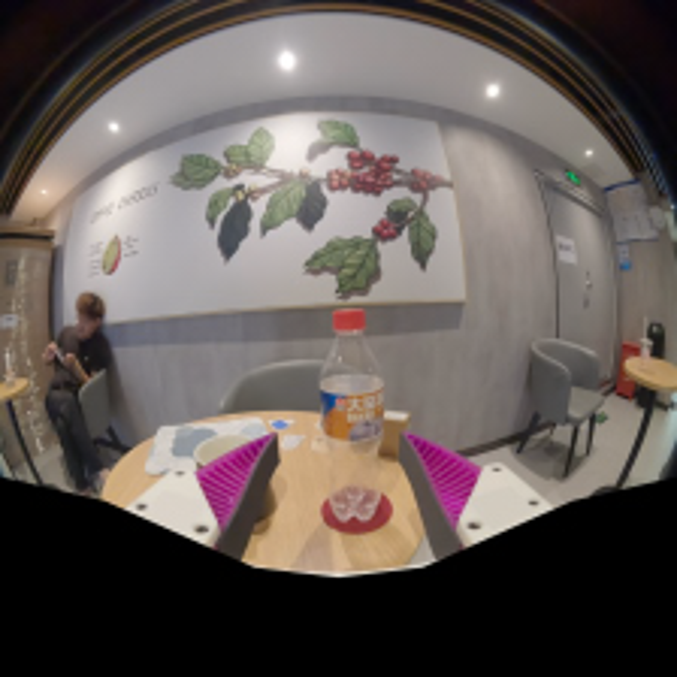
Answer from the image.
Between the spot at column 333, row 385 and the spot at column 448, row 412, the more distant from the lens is the spot at column 448, row 412.
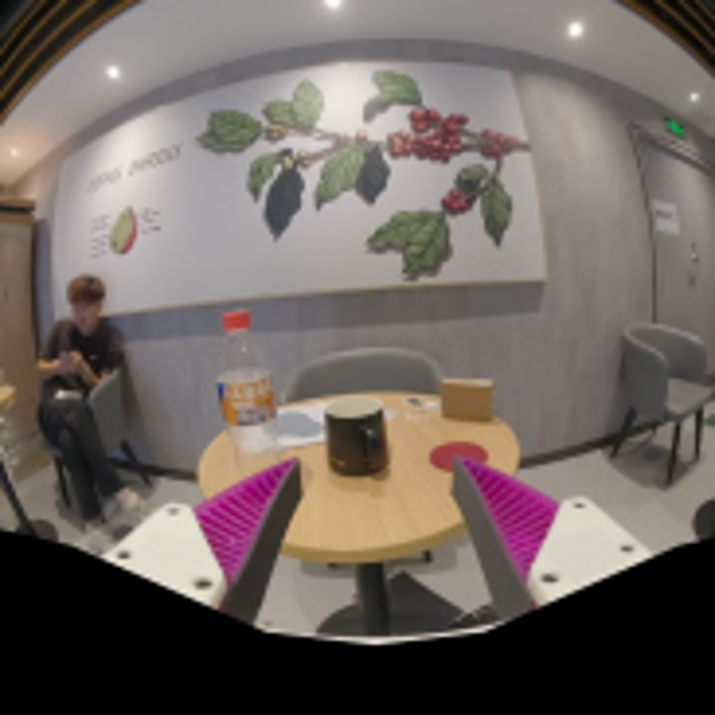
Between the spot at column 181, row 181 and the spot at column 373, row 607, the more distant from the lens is the spot at column 181, row 181.
